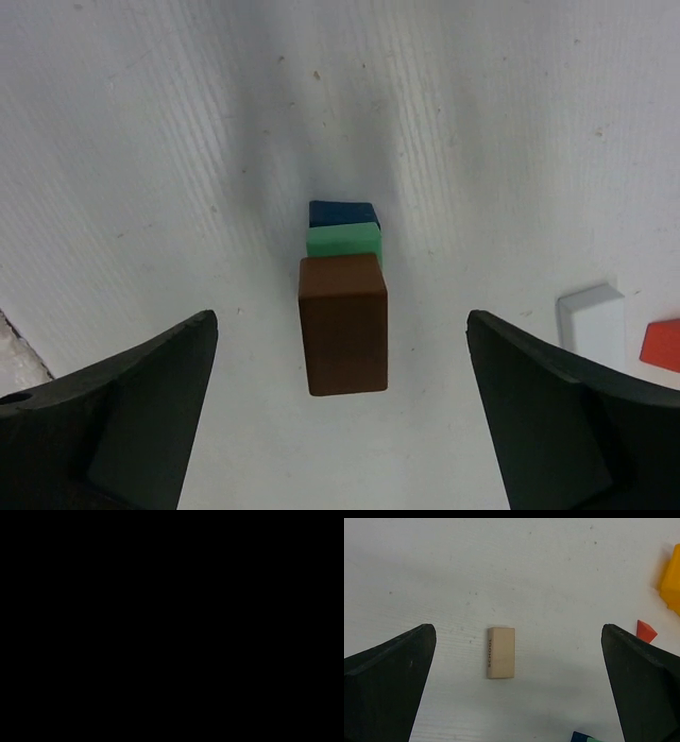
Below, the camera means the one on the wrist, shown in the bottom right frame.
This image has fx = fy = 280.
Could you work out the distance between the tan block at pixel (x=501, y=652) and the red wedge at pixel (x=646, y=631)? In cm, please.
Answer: 27.4cm
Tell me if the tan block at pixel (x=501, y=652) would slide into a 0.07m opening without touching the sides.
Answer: yep
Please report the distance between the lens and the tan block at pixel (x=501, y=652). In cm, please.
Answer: 32.8cm
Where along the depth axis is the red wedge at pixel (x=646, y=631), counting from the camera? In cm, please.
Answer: 47.4cm
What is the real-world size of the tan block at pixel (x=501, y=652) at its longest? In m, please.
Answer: 0.059m
